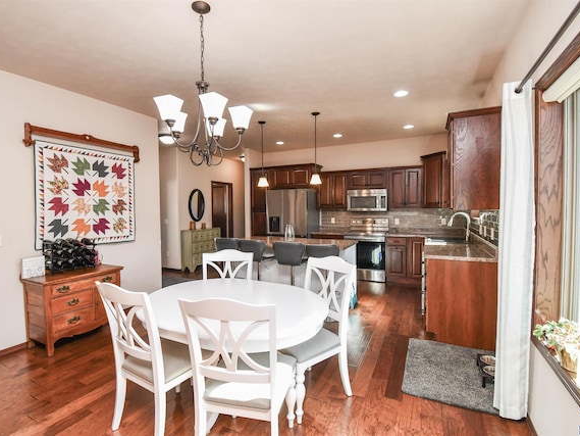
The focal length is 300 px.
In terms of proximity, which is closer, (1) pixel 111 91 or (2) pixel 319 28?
(2) pixel 319 28

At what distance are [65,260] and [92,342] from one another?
86 cm

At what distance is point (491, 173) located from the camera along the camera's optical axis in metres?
2.50

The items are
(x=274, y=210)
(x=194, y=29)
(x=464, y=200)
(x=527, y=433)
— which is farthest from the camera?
(x=274, y=210)

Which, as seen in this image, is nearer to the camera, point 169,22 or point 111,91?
point 169,22

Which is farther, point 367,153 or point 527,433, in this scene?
point 367,153

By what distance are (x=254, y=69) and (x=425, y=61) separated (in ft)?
5.03

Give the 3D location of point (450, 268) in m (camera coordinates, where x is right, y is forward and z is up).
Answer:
(1.49, 2.87, -0.47)

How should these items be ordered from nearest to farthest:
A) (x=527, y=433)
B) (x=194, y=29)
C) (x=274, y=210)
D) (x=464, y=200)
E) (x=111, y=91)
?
(x=527, y=433)
(x=194, y=29)
(x=464, y=200)
(x=111, y=91)
(x=274, y=210)

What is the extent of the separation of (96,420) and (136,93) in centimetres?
301

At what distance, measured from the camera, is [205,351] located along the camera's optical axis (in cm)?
210

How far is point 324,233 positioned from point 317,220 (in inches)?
15.6

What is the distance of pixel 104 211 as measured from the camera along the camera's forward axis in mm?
3547

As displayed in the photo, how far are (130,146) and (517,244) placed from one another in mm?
4070

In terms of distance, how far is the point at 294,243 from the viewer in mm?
3398

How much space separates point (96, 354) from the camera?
273cm

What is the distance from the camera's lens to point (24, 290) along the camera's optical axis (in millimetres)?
2877

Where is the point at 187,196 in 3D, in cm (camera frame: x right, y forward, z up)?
(-217, 634, 45)

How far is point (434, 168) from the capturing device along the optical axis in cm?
507

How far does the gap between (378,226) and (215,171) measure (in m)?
3.89

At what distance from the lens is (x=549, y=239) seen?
1736 mm

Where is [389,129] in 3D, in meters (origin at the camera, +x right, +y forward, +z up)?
(1.63, 5.02, 1.45)

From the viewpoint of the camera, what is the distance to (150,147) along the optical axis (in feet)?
13.6
